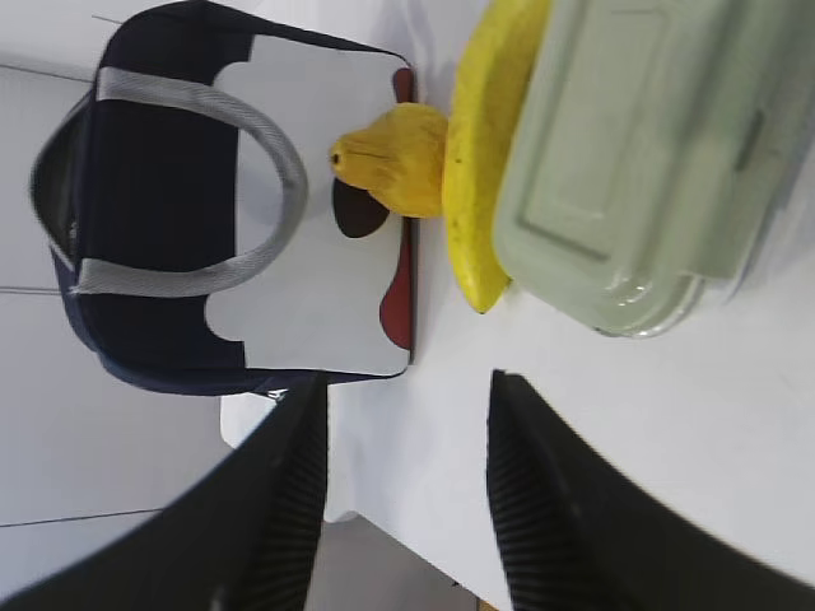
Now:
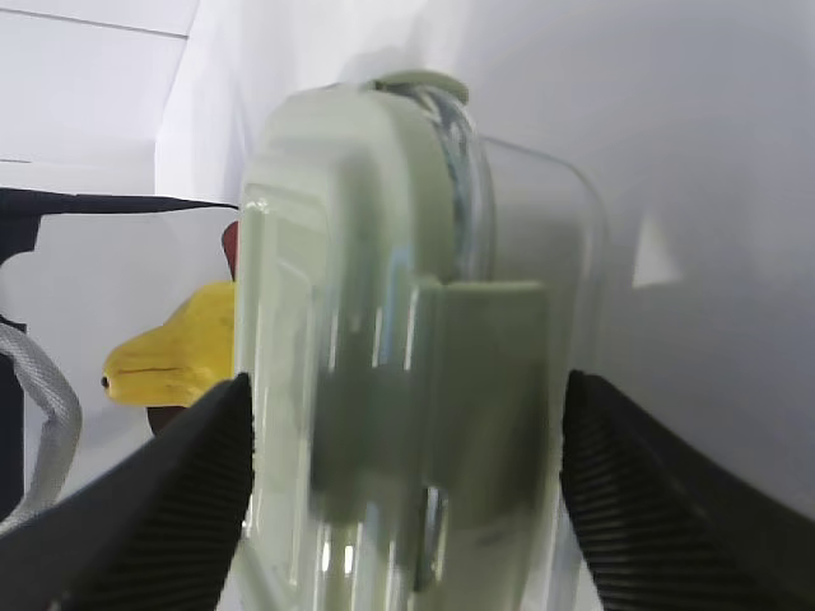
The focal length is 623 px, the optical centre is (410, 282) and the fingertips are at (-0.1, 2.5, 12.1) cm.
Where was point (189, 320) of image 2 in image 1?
[396, 124]
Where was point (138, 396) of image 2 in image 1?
[356, 175]
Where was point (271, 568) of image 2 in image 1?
[564, 219]
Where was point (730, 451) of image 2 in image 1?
out of view
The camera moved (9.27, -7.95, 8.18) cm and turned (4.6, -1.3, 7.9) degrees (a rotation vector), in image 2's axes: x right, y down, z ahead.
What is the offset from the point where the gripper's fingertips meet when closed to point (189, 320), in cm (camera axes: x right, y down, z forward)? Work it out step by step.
Match in image 1: (396, 124)
Lens distortion: small
Corrected for the turn = (396, 124) rotated by (-4.6, 1.3, -7.9) degrees = (392, 179)
Shift in x = 392 - 189 = 203 px
Pixels from centre = 392 - 410 = -18 px
Depth = (focal length × move right - pixels from centre × move ahead) / shift = (623 × 9.27 - (-18) × 8.18) / 203 = (5775.21 - (-147.24)) / 203 = 5922.45 / 203 = 29.2 cm
Right of the camera = (x - centre x) × depth / focal length = (189 - 410) × 29.2 / 623 = -10.4 cm
Down from the camera = (y - centre y) × depth / focal length = (320 - 282) × 29.2 / 623 = 1.8 cm
Offset = (right, down, depth) - fingertips = (-10.4, 1.8, 29.2) - (-0.1, 2.5, 12.1) = (-10.3, -0.7, 17.1) cm
Would closing now pinch that exact spot? no
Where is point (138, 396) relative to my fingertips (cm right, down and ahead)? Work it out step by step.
Match in image 1: (356, 175)
Lens distortion: small
Corrected for the turn = (356, 175) rotated by (-4.6, 1.3, -7.9) degrees = (360, 233)
Shift in x = 360 - 138 = 222 px
Pixels from centre = 360 - 410 = -50 px
Depth = (focal length × move right - pixels from centre × move ahead) / shift = (623 × 9.27 - (-50) × 8.18) / 222 = (5775.21 - (-409)) / 222 = 6184.21 / 222 = 27.9 cm
Right of the camera = (x - centre x) × depth / focal length = (138 - 410) × 27.9 / 623 = -12.2 cm
Down from the camera = (y - centre y) × depth / focal length = (396 - 282) × 27.9 / 623 = 5.1 cm
Offset = (right, down, depth) - fingertips = (-12.2, 5.1, 27.9) - (-0.1, 2.5, 12.1) = (-12.1, 2.6, 15.8) cm
Would closing now pinch that exact spot? no
